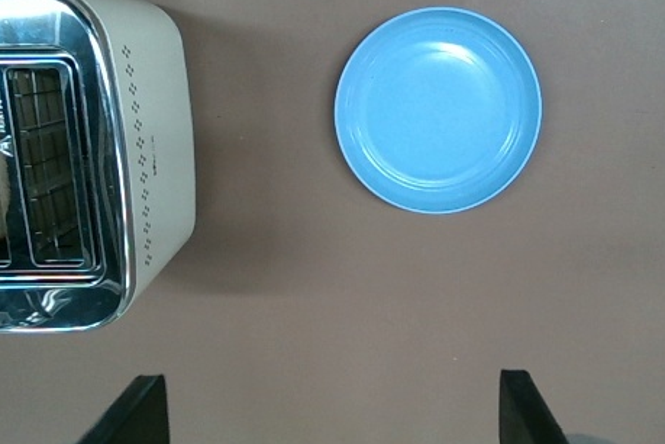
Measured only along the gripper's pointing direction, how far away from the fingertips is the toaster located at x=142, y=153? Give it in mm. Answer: 259 mm
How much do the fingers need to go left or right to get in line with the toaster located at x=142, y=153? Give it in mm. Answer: left: 162 mm
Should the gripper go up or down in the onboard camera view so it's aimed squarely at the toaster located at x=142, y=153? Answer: up
